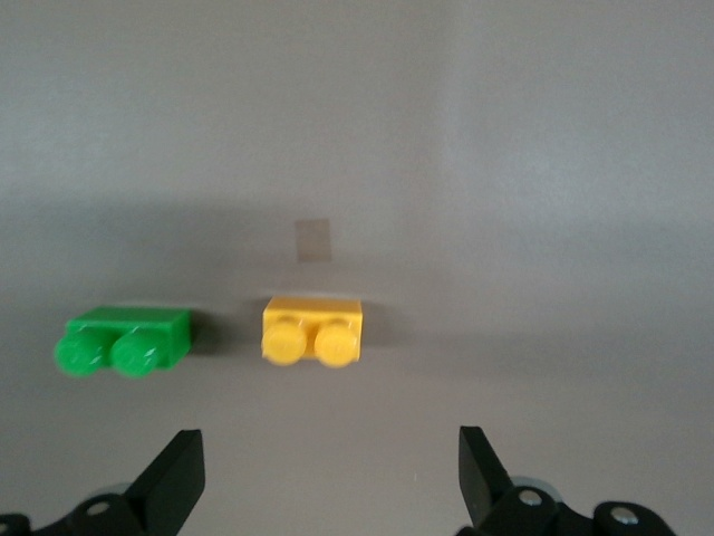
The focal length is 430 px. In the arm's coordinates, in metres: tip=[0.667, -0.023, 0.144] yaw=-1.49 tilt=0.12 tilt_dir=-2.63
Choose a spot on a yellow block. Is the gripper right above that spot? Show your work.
Yellow block: pixel (312, 332)
Where the gripper would land: (335, 344)
Error right in the image: about -0.014 m
Error up in the image: about 0.002 m
Image right, in the arm's axes = (cos(yaw), sin(yaw)) = (cos(-1.49), sin(-1.49)) = (0.081, -0.997)
Image up, in the arm's axes = (-sin(yaw), cos(yaw)) = (0.997, 0.081)
Move = error right * image right + error up * image up = -0.014 * (0.081, -0.997) + 0.002 * (0.997, 0.081) = (0.001, 0.014) m
Goal = tip + move = (0.667, -0.023) + (0.001, 0.014) = (0.668, -0.009) m
Length of the move = sqrt(0.001^2 + 0.014^2) = 0.014 m
Lined up (within 0.02 m)? 0.014 < 0.02, so yes
